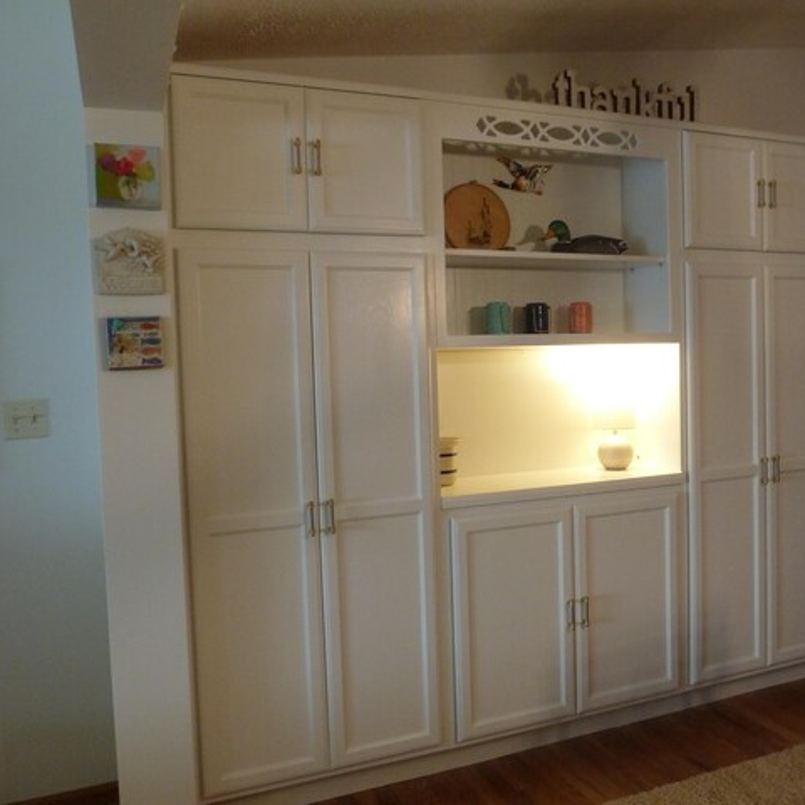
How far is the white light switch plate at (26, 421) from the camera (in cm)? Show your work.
Edges: (2, 419), (50, 419)
Physical size: about 14.1 cm
Size in pixels = 50 - 2 = 48 px
Focal length: about 750 px
Distance from the camera = focal length * physical size / size in pixels = 750 * 14.1 / 48 = 220.3 cm
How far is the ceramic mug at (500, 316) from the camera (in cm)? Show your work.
Edges: (498, 301), (498, 334)
Physical size: about 11.6 cm
Size in pixels = 334 - 301 = 33 px
Distance from the camera = focal length * physical size / size in pixels = 750 * 11.6 / 33 = 263.6 cm
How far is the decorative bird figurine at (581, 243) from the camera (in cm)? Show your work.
Edges: (546, 228), (624, 253)
Physical size: about 29.3 cm
Size in pixels = sqrt((624 - 546)^2 + (253 - 228)^2) = 82 px
Distance from the camera = focal length * physical size / size in pixels = 750 * 29.3 / 82 = 268.0 cm
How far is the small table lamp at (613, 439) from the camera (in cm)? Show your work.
Edges: (616, 407), (615, 471)
Physical size: about 24.0 cm
Size in pixels = sqrt((616 - 615)^2 + (471 - 407)^2) = 64 px
Distance from the camera = focal length * physical size / size in pixels = 750 * 24.0 / 64 = 281.2 cm
